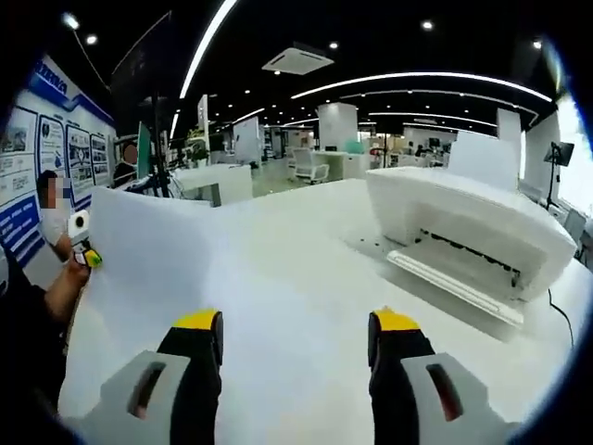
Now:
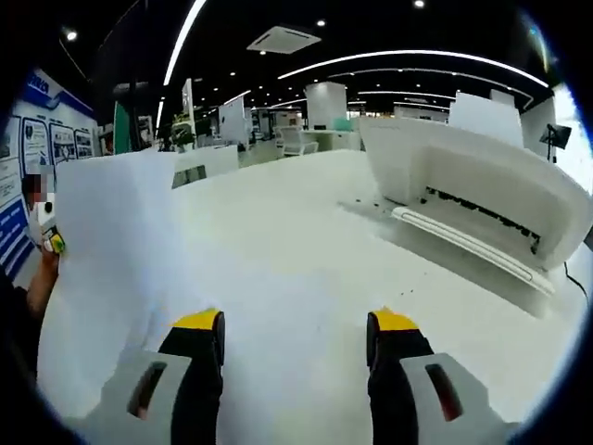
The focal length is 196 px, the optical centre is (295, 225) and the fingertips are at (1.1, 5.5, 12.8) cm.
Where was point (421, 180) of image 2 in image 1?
[415, 223]
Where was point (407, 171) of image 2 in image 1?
[403, 218]
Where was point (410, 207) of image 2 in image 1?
[404, 249]
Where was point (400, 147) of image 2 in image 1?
[399, 199]
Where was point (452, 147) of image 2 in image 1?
[442, 201]
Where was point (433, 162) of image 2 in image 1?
[426, 210]
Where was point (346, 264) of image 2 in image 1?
[348, 297]
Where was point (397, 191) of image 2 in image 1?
[396, 230]
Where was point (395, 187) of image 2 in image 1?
[394, 227]
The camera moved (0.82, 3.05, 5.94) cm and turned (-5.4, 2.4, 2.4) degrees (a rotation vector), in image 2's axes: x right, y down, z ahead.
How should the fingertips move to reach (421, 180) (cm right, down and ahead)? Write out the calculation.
Same point in image 1: (415, 223)
Lens distortion: too large to triangulate
Depth ≈ 25.7 cm
Right of the camera ≈ 19.9 cm
Down from the camera ≈ -7.2 cm
Offset = (right, down, depth) - fingertips = (19.9, -7.2, 25.7) - (1.1, 5.5, 12.8) = (18.8, -12.7, 12.9) cm
Between the fingers? no
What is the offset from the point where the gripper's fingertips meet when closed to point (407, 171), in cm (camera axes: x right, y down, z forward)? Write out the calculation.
Same point in image 1: (403, 218)
Lens distortion: too large to triangulate
Depth ≈ 24.8 cm
Right of the camera ≈ 16.5 cm
Down from the camera ≈ -8.0 cm
Offset = (right, down, depth) - fingertips = (16.5, -8.0, 24.8) - (1.1, 5.5, 12.8) = (15.4, -13.5, 12.0) cm
Between the fingers? no
